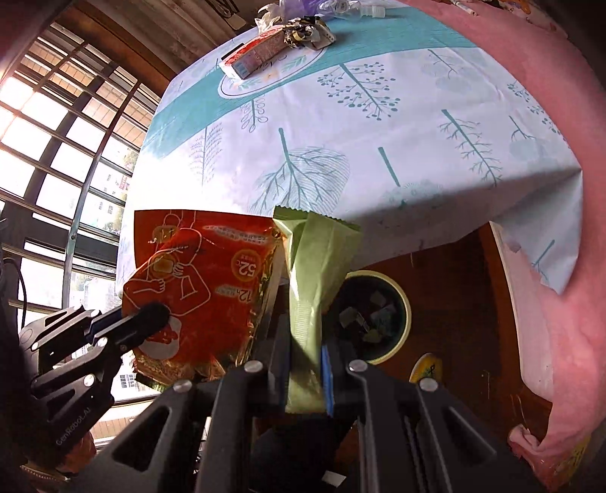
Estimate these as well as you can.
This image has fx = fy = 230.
camera distance difference the surface at (x=155, y=204) vs the surface at (x=358, y=370) = 21 centimetres
camera distance difference the surface at (x=269, y=198) vs the surface at (x=277, y=351) = 11 centimetres
camera distance difference the surface at (x=220, y=138) vs the surface at (x=308, y=223) = 13 centimetres
the surface at (x=264, y=352) depth (from camera) = 9 centimetres
dist the surface at (x=220, y=138) to the surface at (x=358, y=370) = 30 centimetres
point-to-point distance the surface at (x=308, y=223)–the surface at (x=277, y=351) = 7 centimetres
distance from the surface at (x=155, y=204) to the surface at (x=269, y=198) = 21 centimetres
